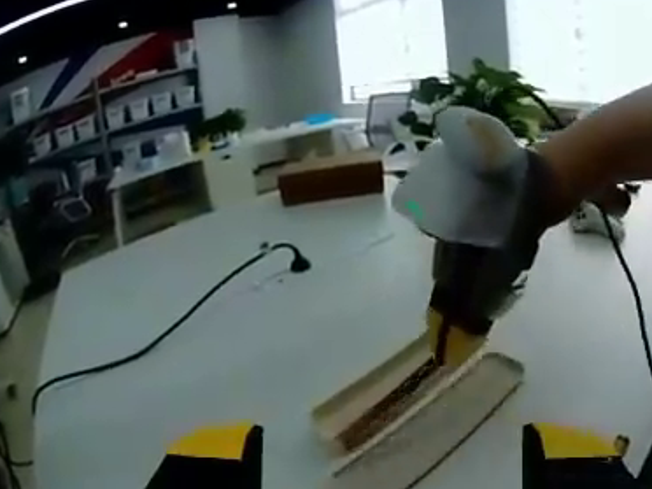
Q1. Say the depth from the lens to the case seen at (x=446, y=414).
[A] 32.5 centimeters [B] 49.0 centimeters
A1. A

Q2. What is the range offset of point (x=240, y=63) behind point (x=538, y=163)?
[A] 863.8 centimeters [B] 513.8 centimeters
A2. B

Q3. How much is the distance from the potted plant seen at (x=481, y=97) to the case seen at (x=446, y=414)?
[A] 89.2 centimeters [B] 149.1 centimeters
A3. A

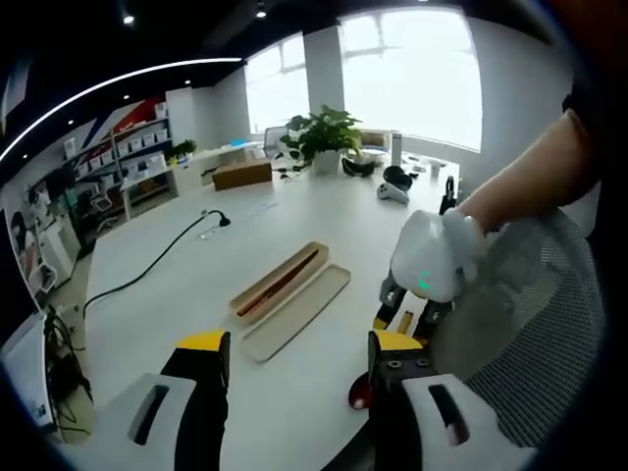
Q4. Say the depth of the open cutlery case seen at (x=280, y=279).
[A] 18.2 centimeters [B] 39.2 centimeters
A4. B

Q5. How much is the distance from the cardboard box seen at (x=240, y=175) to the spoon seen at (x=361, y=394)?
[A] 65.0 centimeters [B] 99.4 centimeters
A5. B

